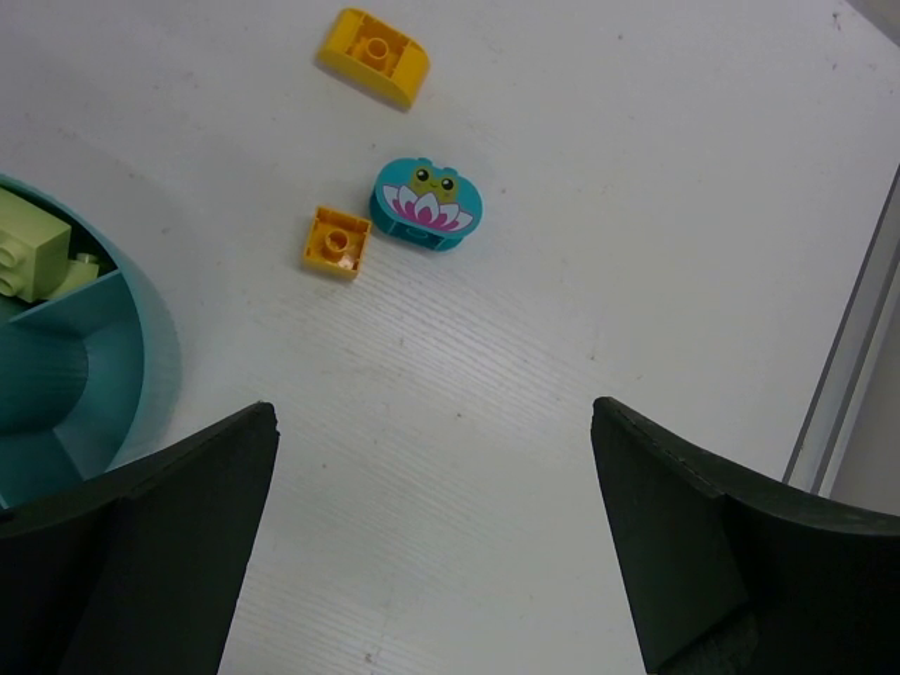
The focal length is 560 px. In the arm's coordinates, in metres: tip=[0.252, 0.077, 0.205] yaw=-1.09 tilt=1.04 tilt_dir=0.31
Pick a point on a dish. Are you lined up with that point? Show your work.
Dish: at (148, 367)
Where the gripper would land if lowered vertically: (359, 418)
Gap right in the picture ~ -0.091 m
Gap up in the picture ~ 0.019 m
Picture right, in the arm's axes = (cos(yaw), sin(yaw)) = (cos(-1.09), sin(-1.09)) = (0.462, -0.887)
Picture up, in the arm's axes = (-sin(yaw), cos(yaw)) = (0.887, 0.462)
Move = gap right * picture right + gap up * picture up = -0.091 * (0.462, -0.887) + 0.019 * (0.887, 0.462) = (-0.025, 0.089) m
New position = tip + move = (0.252, 0.077) + (-0.025, 0.089) = (0.227, 0.166) m
Length of the move = sqrt((-0.025)**2 + 0.089**2) = 0.092 m
Lined up (within 0.02 m)? 0.092 >= 0.02, so no
